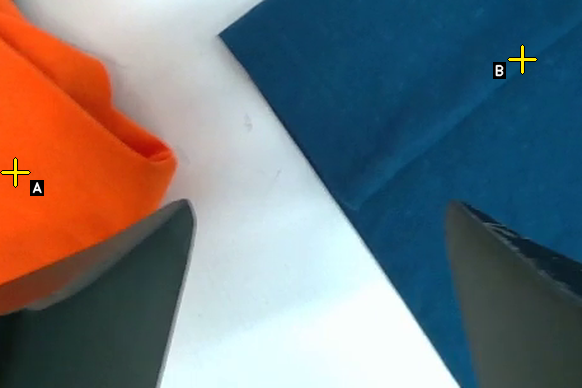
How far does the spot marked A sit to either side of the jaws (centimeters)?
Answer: 10.8 cm left
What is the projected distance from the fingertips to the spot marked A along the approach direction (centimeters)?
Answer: 2.6 cm
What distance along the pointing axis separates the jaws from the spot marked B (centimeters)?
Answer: 8.8 cm
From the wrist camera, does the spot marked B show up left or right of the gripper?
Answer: right
